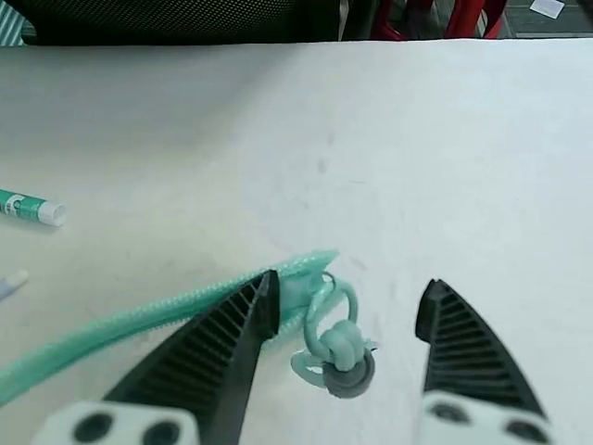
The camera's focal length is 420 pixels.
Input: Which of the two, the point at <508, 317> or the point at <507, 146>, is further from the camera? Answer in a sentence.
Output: The point at <507, 146>, it's more distant.
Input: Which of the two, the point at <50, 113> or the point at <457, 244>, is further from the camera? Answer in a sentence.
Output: The point at <50, 113>, it's more distant.
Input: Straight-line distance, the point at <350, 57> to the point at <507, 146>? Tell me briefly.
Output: About 15.8 centimetres, straight-line.
